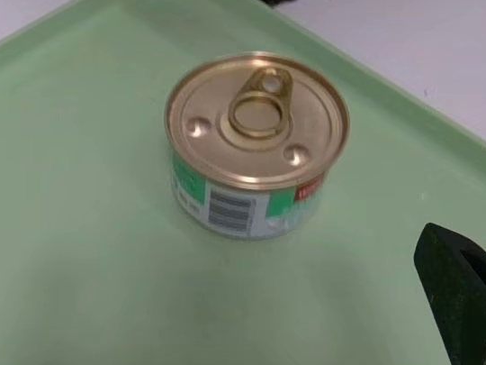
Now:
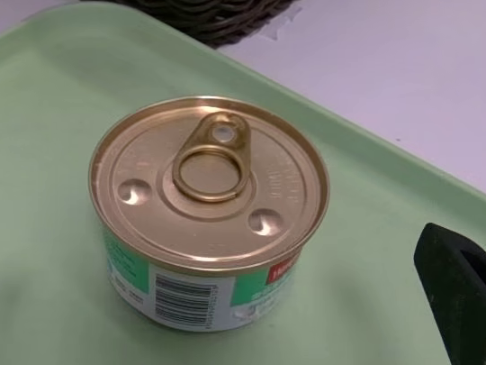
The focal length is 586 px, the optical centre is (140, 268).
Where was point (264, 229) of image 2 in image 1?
[295, 160]
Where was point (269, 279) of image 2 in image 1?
[296, 198]
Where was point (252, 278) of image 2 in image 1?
[282, 195]
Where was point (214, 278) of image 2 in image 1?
[254, 194]
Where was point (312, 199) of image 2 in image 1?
[335, 139]
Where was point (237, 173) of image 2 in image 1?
[278, 116]
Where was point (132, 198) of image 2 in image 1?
[196, 131]
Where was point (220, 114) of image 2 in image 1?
[270, 67]
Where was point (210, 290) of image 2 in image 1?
[250, 204]
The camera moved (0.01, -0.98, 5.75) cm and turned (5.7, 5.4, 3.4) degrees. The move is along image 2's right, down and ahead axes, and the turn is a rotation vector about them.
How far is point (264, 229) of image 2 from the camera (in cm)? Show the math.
Same point in image 1: (295, 160)
Lens distortion: small
Corrected for the turn = (295, 160) rotated by (-5.7, -5.4, -3.4) degrees = (231, 214)
Disparity in x = 231 − 264 = -33 px
Pixels from centre = 231 − 140 = 91 px
Depth = (focal length × move right − pixels from centre × move ahead) / disparity = (586 × 0.01 − 91 × 5.75) / (-33) = (5.86 − 523.25) / (-33) = -517.39 / (-33) = 15.7 cm
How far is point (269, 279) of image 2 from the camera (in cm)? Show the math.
Same point in image 1: (296, 198)
Lens distortion: small
Corrected for the turn = (296, 198) rotated by (-5.7, -5.4, -3.4) degrees = (235, 250)
Disparity in x = 235 − 269 = -34 px
Pixels from centre = 235 − 140 = 95 px
Depth = (focal length × move right − pixels from centre × move ahead) / disparity = (586 × 0.01 − 95 × 5.75) / (-34) = (5.86 − 546.25) / (-34) = -540.39 / (-34) = 15.9 cm
